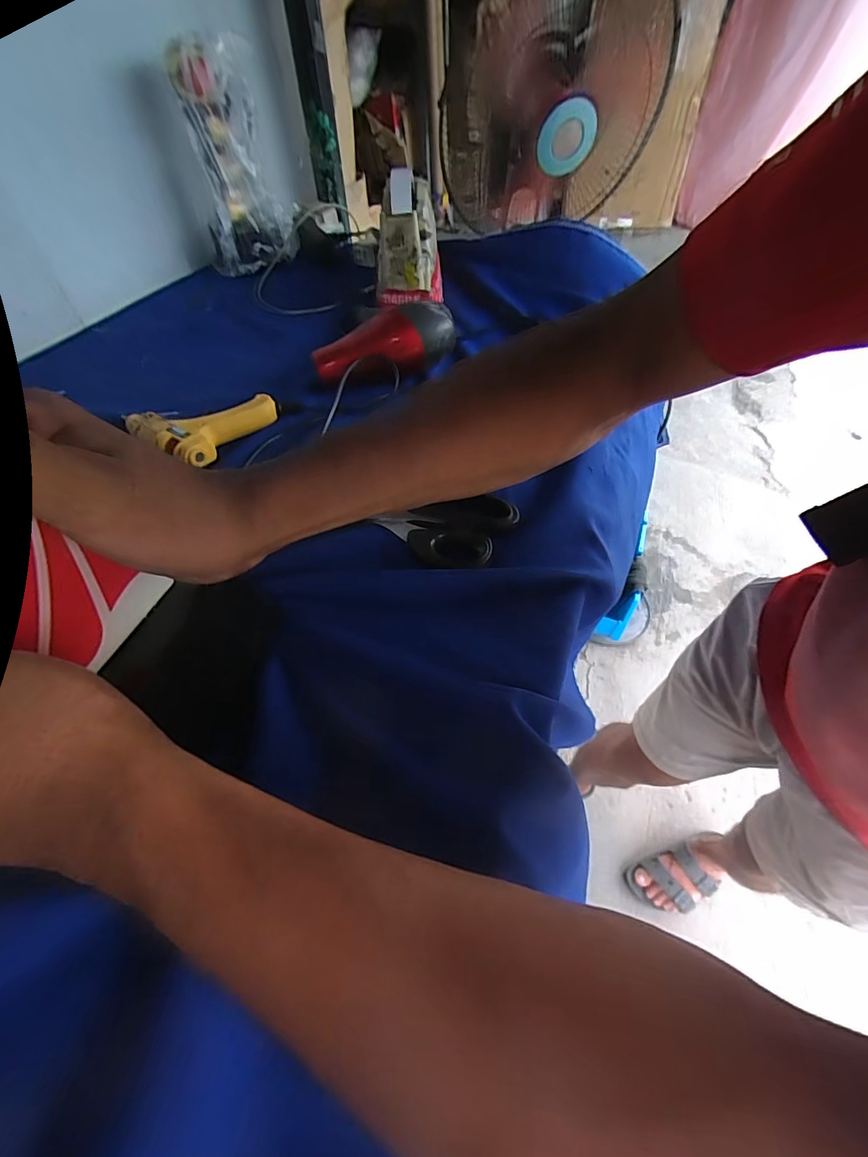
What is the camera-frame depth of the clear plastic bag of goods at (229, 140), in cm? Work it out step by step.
Edges: (198, 36), (259, 271)
Actual size across the view ≈ 34.3 cm
Size in the image = sqrt((259 - 198)^2 + (271 - 36)^2) = 243 px
Focal length ≈ 450 px
Distance = focal length * actual size / size in the image = 450 * 34.3 / 243 = 63.5 cm
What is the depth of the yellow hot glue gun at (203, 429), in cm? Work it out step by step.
Edges: (126, 430), (278, 406)
Actual size across the view ≈ 14.6 cm
Size in the image = sqrt((278 - 126)^2 + (430 - 406)^2) = 154 px
Distance = focal length * actual size / size in the image = 450 * 14.6 / 154 = 42.7 cm
